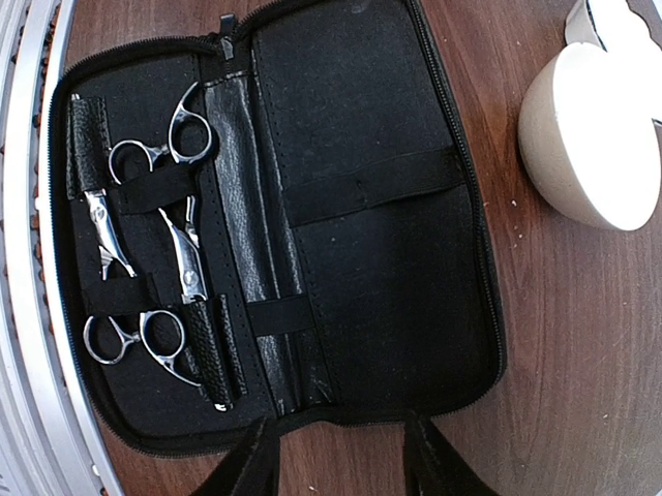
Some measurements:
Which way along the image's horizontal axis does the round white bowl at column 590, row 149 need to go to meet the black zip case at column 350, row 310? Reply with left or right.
left
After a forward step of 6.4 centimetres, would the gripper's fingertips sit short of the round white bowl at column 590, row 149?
Yes.
